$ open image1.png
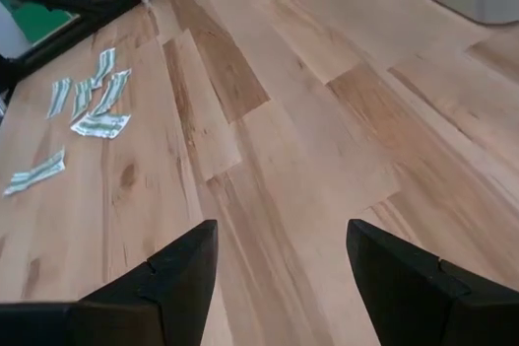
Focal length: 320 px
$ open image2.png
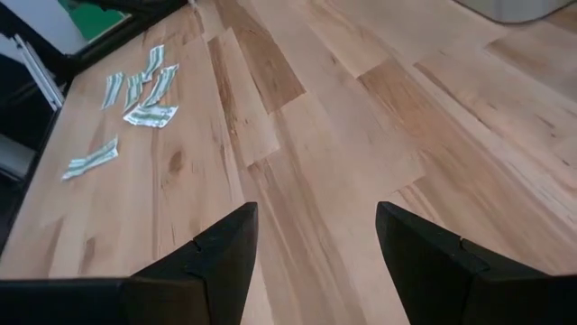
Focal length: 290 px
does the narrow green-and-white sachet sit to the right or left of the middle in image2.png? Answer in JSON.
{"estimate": "left"}

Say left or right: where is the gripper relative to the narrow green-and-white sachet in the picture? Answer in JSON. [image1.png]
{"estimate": "right"}

